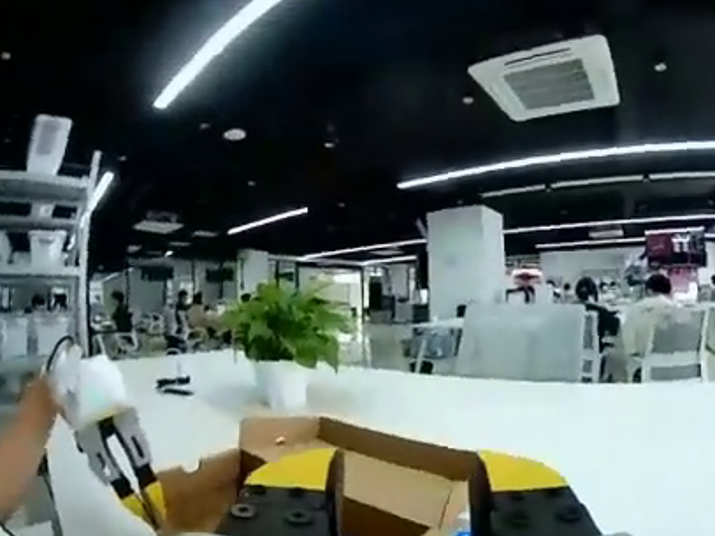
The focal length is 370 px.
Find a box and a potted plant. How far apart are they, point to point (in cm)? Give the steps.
Box: pixel (404, 485), depth ≈ 38.2 cm
Potted plant: pixel (287, 331), depth ≈ 90.6 cm
Offset in the image plane ≈ 30.5 cm
Depth offset = 90.6 - 38.2 = 52.4 cm
Total distance = √(offset in the image plane² + depth offset²) = √(30.5² + 52.4²) = 60.6 cm
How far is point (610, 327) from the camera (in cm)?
266.6
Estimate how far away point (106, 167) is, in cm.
316.9
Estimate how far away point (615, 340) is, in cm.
257.5
